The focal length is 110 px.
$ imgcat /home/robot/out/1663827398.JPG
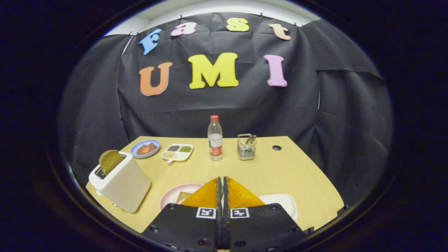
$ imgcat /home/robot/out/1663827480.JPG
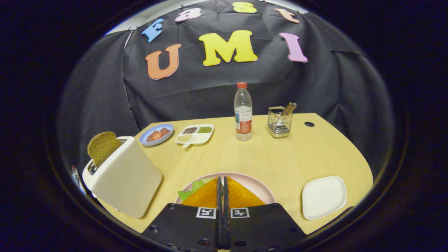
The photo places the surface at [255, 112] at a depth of seventy-eight centimetres.
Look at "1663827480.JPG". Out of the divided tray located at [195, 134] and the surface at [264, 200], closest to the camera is the surface at [264, 200].
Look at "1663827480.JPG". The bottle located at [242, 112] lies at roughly thirty-seven centimetres from the camera.
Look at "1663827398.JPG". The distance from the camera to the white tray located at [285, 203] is twenty-three centimetres.
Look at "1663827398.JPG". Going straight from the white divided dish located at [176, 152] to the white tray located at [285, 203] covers fifty-six centimetres.
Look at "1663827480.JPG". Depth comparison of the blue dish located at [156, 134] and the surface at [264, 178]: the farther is the blue dish located at [156, 134].
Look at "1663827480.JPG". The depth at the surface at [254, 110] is seventy-seven centimetres.
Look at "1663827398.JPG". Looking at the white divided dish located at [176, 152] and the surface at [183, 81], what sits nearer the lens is the white divided dish located at [176, 152].
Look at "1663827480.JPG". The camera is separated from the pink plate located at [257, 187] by twenty-one centimetres.
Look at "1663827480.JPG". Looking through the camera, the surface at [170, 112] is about seventy-eight centimetres away.
